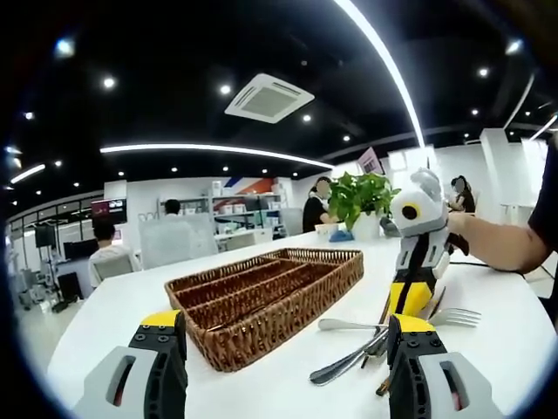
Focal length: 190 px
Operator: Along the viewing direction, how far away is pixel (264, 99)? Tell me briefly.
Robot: Close to 71.5 in.
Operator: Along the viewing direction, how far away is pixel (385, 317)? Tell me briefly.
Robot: Close to 7.1 in.
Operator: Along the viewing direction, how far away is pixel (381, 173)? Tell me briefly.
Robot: Close to 64.9 in.
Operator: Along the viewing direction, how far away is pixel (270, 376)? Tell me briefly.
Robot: Close to 4.6 in.
